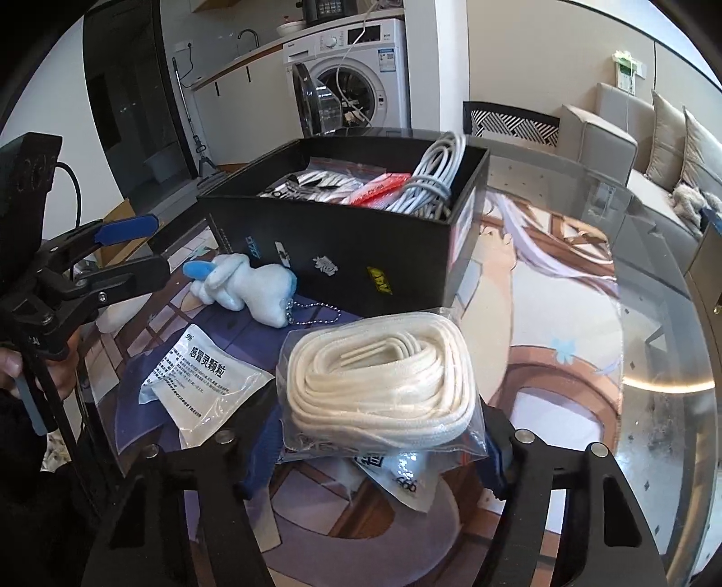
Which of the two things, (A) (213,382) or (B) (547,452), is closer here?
(B) (547,452)

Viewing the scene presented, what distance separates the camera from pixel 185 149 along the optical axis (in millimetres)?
1569

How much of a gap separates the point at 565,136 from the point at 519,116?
41.9cm

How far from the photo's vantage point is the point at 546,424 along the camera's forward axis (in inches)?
4.31

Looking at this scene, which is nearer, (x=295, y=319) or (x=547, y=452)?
(x=547, y=452)

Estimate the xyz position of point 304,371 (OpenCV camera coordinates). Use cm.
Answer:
(-2.8, 2.4, 10.7)

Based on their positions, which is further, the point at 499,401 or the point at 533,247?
the point at 533,247

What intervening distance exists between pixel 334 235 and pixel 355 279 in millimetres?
27

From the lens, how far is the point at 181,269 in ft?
0.749

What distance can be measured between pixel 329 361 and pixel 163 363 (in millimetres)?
119

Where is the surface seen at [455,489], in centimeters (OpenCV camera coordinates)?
(3.5, 7.6, 9.8)

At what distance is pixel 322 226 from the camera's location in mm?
124

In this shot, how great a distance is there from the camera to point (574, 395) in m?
0.116

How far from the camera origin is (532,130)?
3.474 feet

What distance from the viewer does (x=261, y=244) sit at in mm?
160

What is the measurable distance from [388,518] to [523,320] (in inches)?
5.18

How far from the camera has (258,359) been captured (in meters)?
0.152
